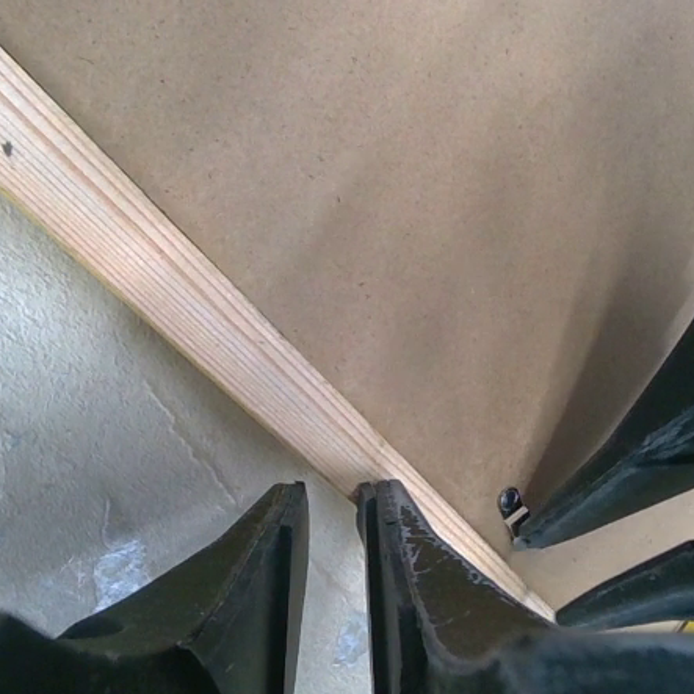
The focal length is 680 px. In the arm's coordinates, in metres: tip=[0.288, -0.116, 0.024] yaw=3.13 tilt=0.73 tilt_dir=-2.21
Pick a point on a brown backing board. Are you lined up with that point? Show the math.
Brown backing board: at (458, 173)
Going straight down, the gripper lands at: (337, 495)
Gap right in the image ≈ 0.036 m
Gap up in the image ≈ 0.069 m
Image right, in the arm's axes = (cos(yaw), sin(yaw)) = (cos(3.13), sin(3.13)) = (-1.000, 0.012)
Image up, in the arm's axes = (-sin(yaw), cos(yaw)) = (-0.012, -1.000)
Move = gap right · image right + gap up · image up = 0.036 · (-1.000, 0.012) + 0.069 · (-0.012, -1.000) = (-0.037, -0.069) m
New position = tip + move = (0.288, -0.116) + (-0.037, -0.069) = (0.251, -0.185) m
Length of the move = √((-0.037)² + (-0.069)²) = 0.078 m
Lined up (within 0.02 m)? 0.078 ≥ 0.02, so no
